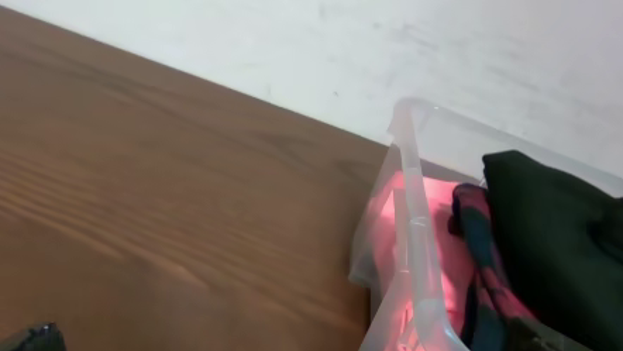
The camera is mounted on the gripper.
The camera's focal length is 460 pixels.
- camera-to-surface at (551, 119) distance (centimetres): 59
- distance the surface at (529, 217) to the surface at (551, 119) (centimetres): 37
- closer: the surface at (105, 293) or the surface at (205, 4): surface at (105, 293)
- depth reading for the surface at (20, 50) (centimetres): 49
